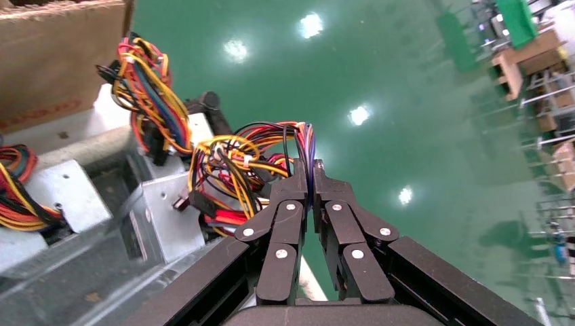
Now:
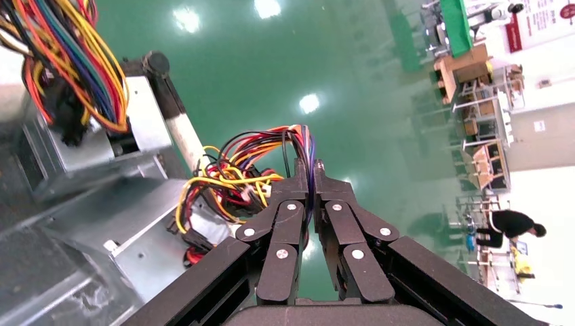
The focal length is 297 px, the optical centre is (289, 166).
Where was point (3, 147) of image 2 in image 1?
[112, 171]
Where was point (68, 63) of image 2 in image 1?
[157, 113]
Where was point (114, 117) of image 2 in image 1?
[184, 144]
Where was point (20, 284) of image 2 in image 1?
[127, 268]
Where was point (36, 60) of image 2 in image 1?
[139, 113]
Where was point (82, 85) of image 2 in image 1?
[165, 126]
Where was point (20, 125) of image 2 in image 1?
[125, 155]
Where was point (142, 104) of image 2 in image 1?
[200, 132]
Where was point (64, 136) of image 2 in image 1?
[154, 160]
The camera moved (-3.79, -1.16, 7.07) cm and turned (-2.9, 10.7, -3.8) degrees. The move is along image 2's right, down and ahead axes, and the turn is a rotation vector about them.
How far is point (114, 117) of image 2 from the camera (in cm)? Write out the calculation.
In image 1: (184, 144)
Lens distortion: small
Corrected for the turn = (184, 144) rotated by (2.9, -10.7, 3.8) degrees = (118, 117)
Shift in x = 118 − 114 = 4 px, too small to triangulate
Depth ≈ 20.1 cm
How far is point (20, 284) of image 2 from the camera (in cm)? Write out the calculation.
In image 1: (127, 268)
Lens distortion: small
Corrected for the turn = (127, 268) rotated by (2.9, -10.7, 3.8) degrees = (42, 250)
Shift in y = 250 − 284 = -34 px
Pixels from centre = 250 − 166 = 84 px
Depth = (focal length × move down − pixels from centre × move ahead) / shift = (297 × (-1.16) − 84 × 7.07) / (-34) = (-344.52 − 593.88) / (-34) = -938.4 / (-34) = 27.6 cm
